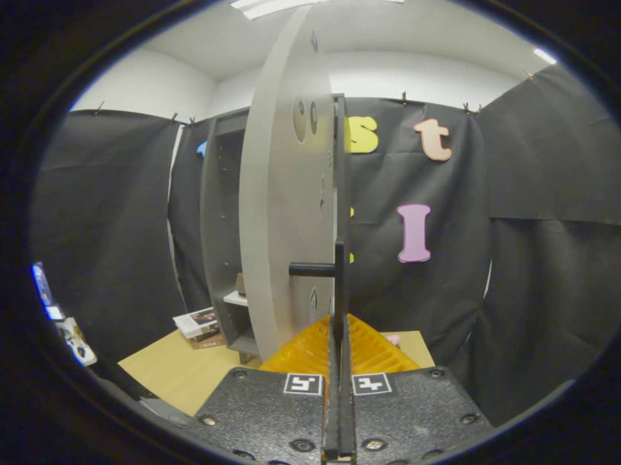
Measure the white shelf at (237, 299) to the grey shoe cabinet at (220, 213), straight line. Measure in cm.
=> Close to 30 cm.
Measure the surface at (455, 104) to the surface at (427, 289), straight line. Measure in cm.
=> Close to 128 cm.
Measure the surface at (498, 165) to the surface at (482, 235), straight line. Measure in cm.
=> Close to 44 cm.
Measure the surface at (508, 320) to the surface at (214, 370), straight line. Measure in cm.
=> Close to 132 cm.
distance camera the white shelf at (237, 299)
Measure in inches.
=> It's 23 in away.
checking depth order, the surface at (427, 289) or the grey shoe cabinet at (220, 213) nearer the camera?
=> The nearer one is the grey shoe cabinet at (220, 213).
